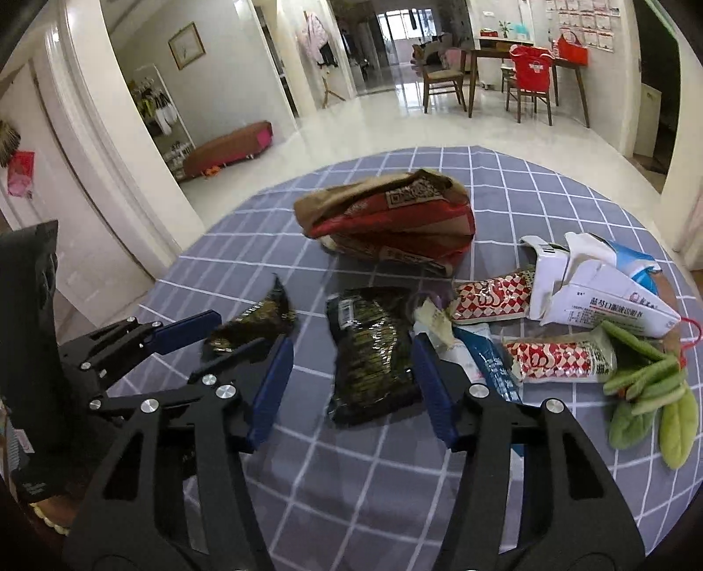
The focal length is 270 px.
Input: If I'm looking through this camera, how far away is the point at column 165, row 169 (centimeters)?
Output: 135.4 centimeters, roughly.
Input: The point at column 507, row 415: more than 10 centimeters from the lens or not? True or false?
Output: false
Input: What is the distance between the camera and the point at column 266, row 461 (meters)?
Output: Maybe 0.120 meters.
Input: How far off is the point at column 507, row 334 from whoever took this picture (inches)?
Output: Maybe 5.4 inches.
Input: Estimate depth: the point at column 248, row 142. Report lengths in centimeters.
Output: Roughly 256.2 centimeters.
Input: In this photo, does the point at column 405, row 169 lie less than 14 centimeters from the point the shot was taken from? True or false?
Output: false
